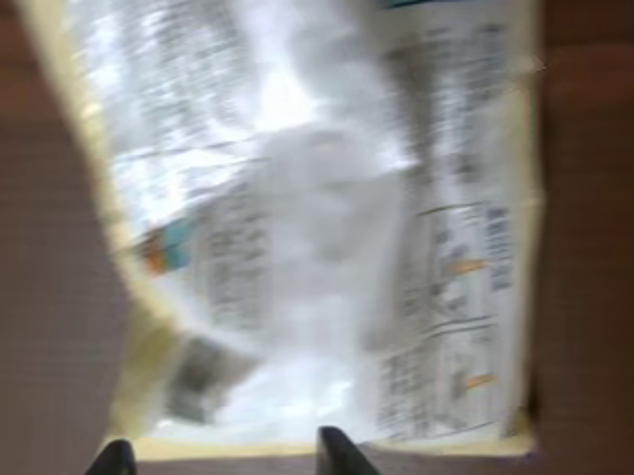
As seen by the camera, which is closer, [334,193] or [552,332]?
[334,193]

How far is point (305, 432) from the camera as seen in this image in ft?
0.643

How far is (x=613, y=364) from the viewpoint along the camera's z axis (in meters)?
0.207

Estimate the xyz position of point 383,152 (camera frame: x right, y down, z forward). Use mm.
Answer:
(17, -22, 173)

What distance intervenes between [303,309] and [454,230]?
4.7 cm

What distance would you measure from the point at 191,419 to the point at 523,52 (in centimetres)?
13.9

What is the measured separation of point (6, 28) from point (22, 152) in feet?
0.123

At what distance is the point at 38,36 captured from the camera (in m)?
0.176

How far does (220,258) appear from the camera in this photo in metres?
0.184

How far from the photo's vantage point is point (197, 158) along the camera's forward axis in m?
0.172

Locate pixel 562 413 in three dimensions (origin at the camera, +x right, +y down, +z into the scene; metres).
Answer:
(0.077, 0.056, 0.216)

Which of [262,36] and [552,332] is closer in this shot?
[262,36]

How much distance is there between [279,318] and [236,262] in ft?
0.070

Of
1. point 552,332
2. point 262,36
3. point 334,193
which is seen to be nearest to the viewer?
point 262,36

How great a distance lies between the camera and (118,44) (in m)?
0.159

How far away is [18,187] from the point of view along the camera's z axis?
0.640 ft

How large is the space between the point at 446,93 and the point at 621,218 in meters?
0.061

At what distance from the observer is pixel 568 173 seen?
0.184 m

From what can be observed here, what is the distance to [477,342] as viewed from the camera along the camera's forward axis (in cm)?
19.3

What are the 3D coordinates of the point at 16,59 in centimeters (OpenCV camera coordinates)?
(-8.9, -5.3, 17.9)

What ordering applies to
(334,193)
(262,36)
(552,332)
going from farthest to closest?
(552,332) → (334,193) → (262,36)

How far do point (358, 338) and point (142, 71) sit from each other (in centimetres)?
9.7
